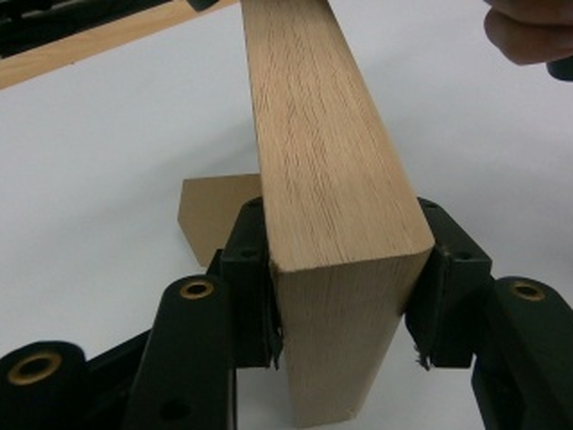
i need the depth for the long light wooden block at column 326, row 151
(A) 7 centimeters
(B) 24 centimeters
(C) 4 centimeters
(D) 13 centimeters
A
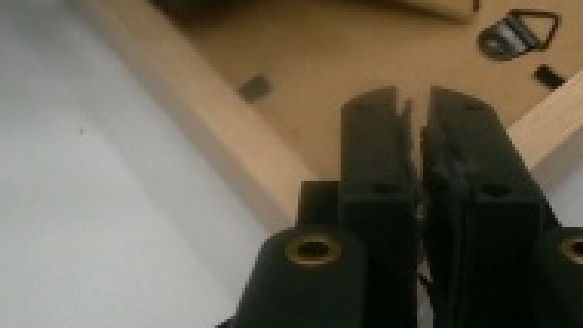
i need the depth for the point at column 75, row 237
(A) 15 centimeters
(B) 9 centimeters
A
